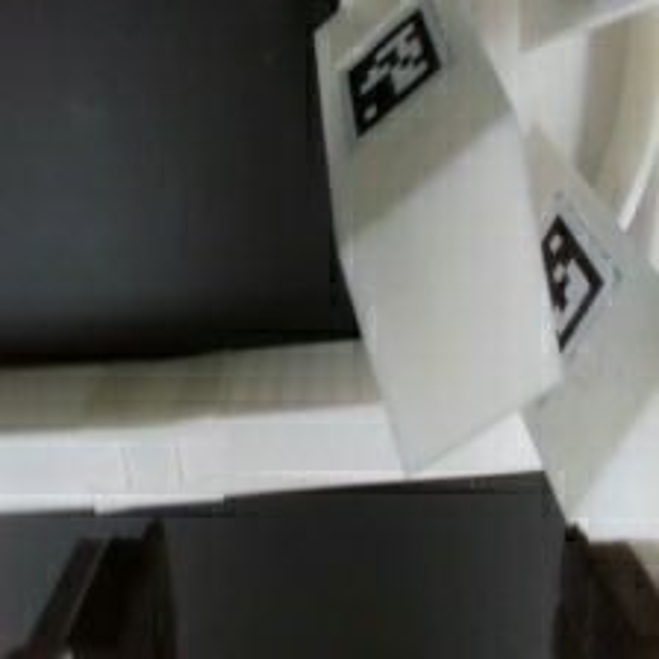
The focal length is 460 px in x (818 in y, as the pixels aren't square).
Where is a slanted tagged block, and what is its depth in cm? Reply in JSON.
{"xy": [436, 222], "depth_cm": 8.8}
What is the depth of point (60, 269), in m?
0.191
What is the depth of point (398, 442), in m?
0.101
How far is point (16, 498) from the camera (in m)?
0.180
